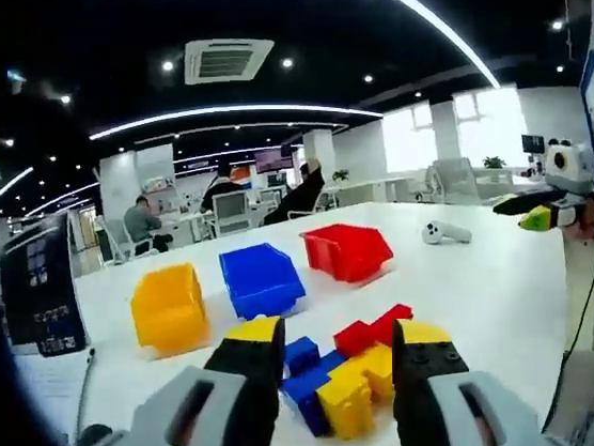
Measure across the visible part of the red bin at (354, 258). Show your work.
Actual span ≈ 18.2 cm
Edge pixels: (308, 263), (386, 242)
Apparent span = √((386 - 308)² + (263 - 242)²) = 81 px
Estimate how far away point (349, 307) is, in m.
0.33
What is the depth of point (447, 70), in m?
2.71
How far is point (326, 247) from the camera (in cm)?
46.1
